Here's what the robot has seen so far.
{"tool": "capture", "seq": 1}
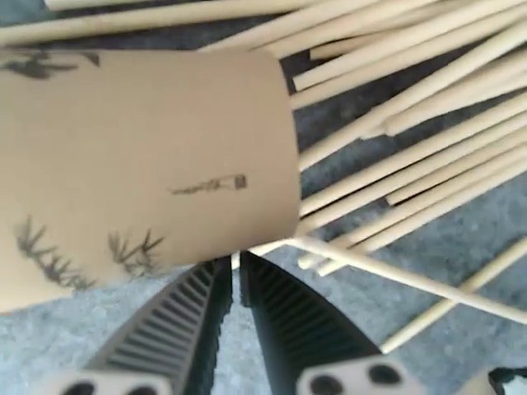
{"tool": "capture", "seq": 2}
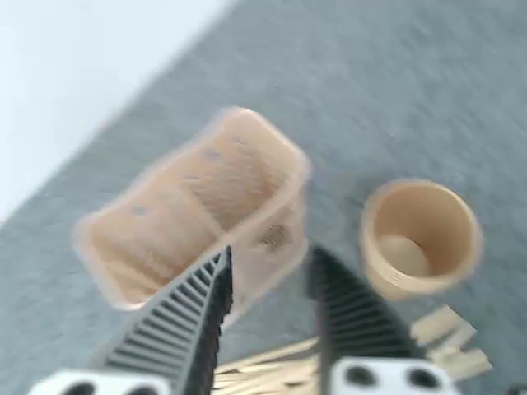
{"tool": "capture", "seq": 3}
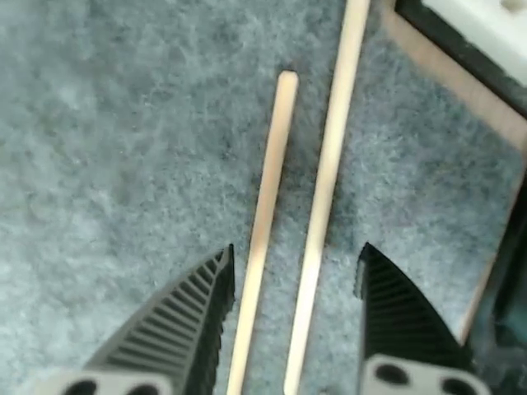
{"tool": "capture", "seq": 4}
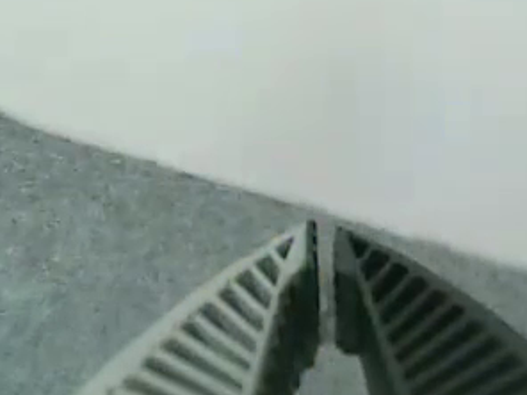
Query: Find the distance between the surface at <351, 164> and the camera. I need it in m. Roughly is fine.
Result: 0.55
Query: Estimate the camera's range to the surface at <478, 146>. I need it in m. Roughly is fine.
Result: 0.54
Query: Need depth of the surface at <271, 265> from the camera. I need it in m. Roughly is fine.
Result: 0.12
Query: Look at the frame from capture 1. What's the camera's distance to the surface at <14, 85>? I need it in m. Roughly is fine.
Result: 0.08
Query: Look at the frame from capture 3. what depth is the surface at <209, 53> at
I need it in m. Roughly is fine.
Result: 0.11
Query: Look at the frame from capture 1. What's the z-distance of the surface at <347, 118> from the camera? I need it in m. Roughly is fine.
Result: 0.14
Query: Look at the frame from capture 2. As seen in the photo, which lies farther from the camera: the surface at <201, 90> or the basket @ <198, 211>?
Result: surface at <201, 90>
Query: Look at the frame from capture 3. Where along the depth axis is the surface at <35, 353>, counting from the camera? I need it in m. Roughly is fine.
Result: 0.15
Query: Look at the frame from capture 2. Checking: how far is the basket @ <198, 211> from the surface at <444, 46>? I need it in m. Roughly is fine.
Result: 0.38
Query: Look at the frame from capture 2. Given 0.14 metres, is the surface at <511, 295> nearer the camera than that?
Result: No.
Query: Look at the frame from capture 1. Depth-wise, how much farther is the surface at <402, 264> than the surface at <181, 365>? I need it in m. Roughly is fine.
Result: 0.09
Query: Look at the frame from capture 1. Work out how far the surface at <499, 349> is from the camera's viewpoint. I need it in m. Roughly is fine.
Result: 0.19
